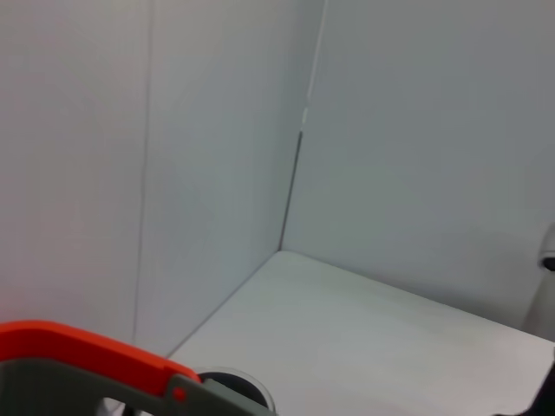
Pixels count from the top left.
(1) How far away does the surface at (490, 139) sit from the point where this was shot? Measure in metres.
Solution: 0.709 m
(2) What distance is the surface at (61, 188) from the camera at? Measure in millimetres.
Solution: 369 mm
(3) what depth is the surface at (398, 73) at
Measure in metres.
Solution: 0.714 m
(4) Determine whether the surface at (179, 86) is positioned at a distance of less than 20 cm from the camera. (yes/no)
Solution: no
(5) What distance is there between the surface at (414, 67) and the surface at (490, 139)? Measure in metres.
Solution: 0.139 m
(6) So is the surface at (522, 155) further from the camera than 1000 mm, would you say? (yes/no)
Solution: no
